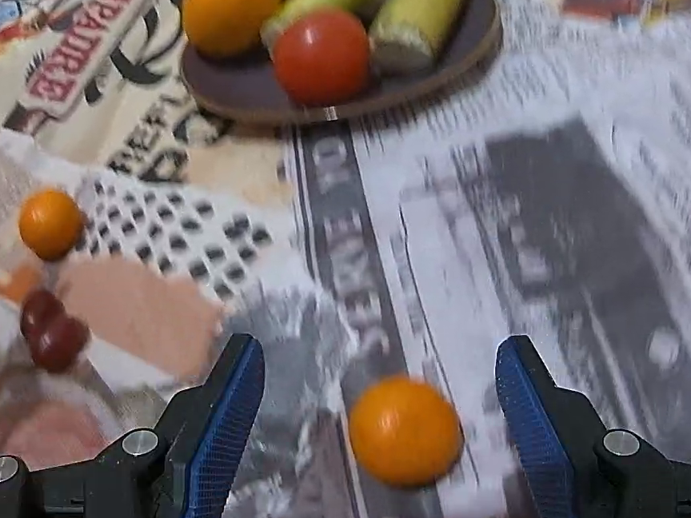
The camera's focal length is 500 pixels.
If the arm drove the camera straight at either of the orange at (406, 435) or the red tomato at (321, 52) at the same speed, which would leave less time to stop before impact?

The orange

If the orange at (406, 435) is ranked as more distant from the camera than the red tomato at (321, 52), is that ranking correct or wrong?

Wrong

